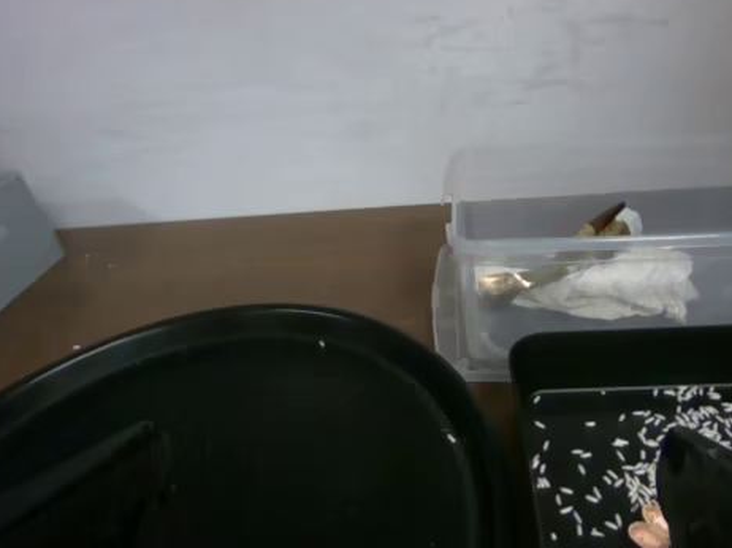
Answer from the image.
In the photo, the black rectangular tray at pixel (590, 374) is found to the right of the gripper.
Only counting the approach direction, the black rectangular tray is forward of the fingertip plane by 0.199 m.
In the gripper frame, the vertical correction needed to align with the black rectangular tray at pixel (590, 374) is 0.132 m down.
